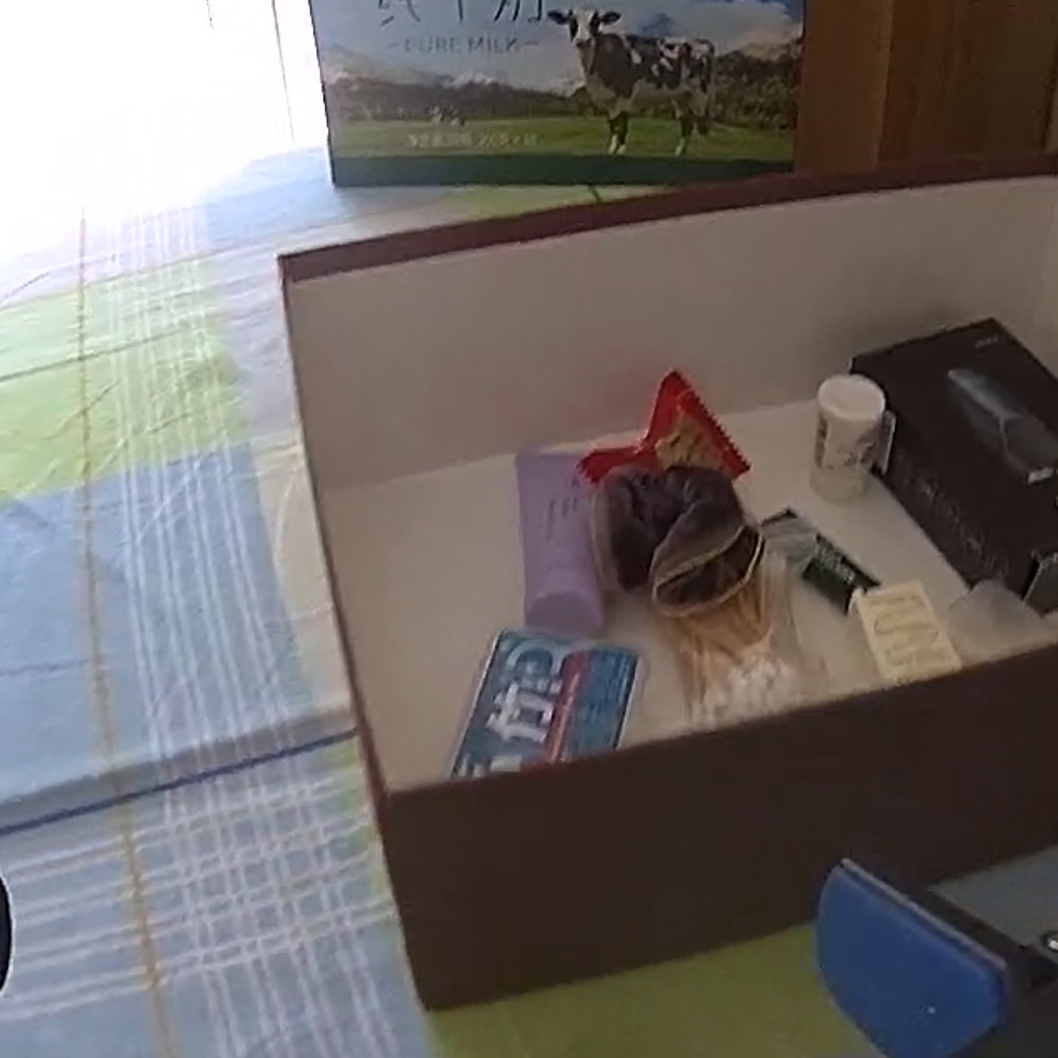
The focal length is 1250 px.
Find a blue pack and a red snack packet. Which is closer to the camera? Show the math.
Blue pack: pixel (545, 702), depth: about 38.9 cm
Red snack packet: pixel (692, 427), depth: about 47.3 cm
Compare the depths: 38.9 < 47.3
Closer: blue pack
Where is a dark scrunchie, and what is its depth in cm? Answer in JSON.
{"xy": [670, 532], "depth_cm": 42.4}
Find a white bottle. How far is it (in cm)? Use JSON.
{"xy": [850, 440], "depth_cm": 45.7}
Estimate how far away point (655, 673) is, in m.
0.43
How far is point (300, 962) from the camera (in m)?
0.37
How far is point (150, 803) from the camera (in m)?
0.42
